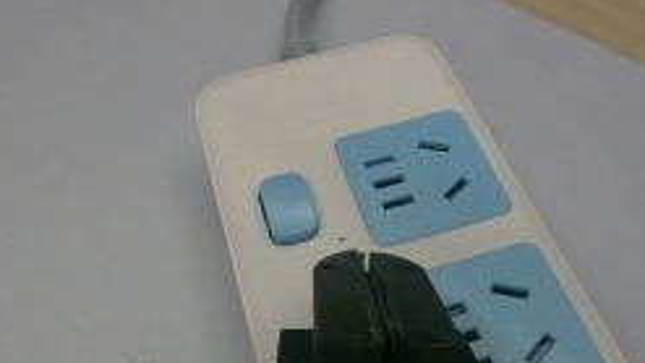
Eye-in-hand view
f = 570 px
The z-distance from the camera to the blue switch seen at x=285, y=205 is 13.1 cm.
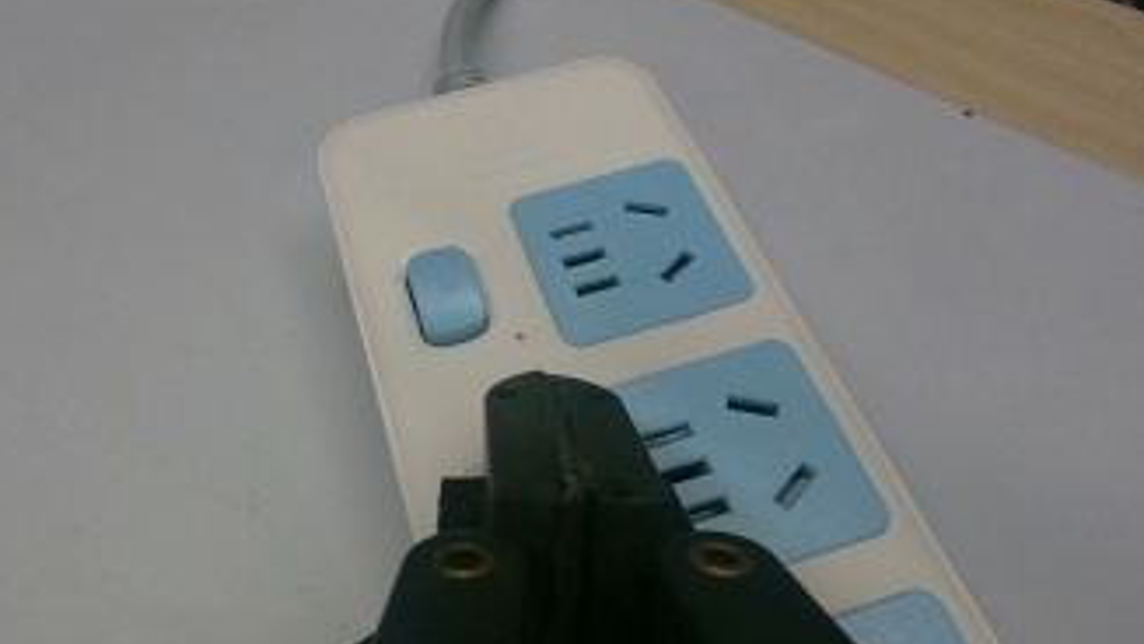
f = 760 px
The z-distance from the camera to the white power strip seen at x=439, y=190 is 14.1 cm.
